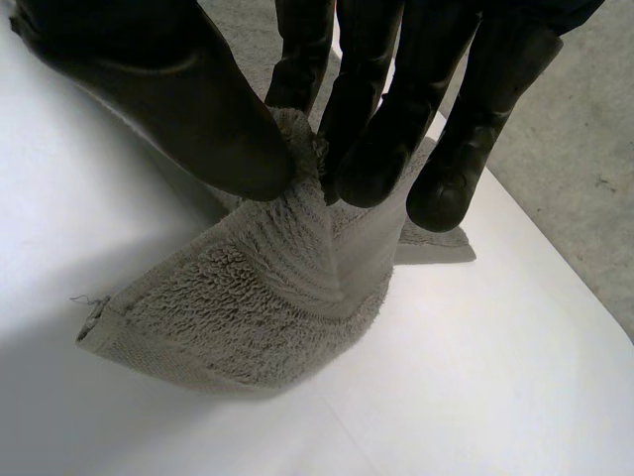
Operator: Is the camera closer to pixel x=427, y=243 than to pixel x=81, y=122?
Robot: no
Operator: Is the camera closer to pixel x=286, y=441 than to pixel x=199, y=200?
Robot: yes
Operator: Is the camera closer to pixel x=119, y=176 than to pixel x=275, y=434?
Robot: no
Operator: how far is pixel x=199, y=200 from pixel x=286, y=441 in real life
Use cm.
Robot: approx. 14 cm
Operator: How far away does pixel x=481, y=213 sit from the point where this was shot? Use cm.
Robot: approx. 50 cm
